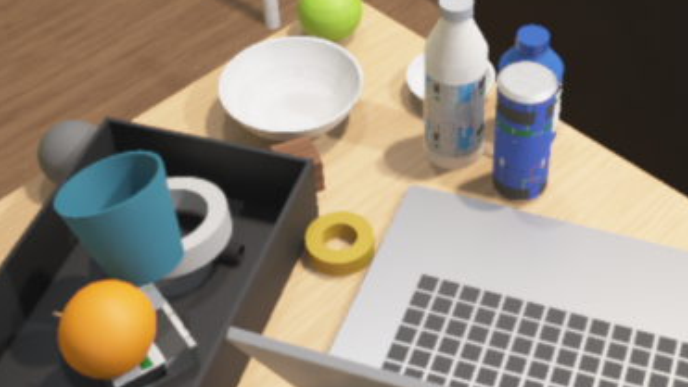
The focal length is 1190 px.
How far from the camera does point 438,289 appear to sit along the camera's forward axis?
1.023 meters

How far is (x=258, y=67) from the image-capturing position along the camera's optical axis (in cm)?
121.5

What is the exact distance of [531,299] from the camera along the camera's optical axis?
101.2cm

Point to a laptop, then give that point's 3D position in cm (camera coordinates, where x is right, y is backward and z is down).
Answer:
[562,352], at (18.0, -97.1, 13.1)

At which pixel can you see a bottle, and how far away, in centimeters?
(455, 86), 106.0 centimeters

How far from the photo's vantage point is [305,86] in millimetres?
1223

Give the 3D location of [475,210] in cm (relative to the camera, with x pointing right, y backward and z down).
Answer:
(12.1, -108.5, 1.6)

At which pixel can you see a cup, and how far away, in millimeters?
[128, 228], 933 millimeters

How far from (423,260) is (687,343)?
23.7cm

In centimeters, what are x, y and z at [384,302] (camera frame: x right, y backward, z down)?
(3.6, -101.9, 9.3)

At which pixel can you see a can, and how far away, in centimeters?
[523, 130], 103.2 centimeters

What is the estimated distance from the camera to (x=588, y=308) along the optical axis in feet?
3.284

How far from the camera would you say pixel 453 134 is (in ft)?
3.622

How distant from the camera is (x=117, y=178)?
997mm

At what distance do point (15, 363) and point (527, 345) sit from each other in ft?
1.373

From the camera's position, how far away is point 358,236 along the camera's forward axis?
1.062m
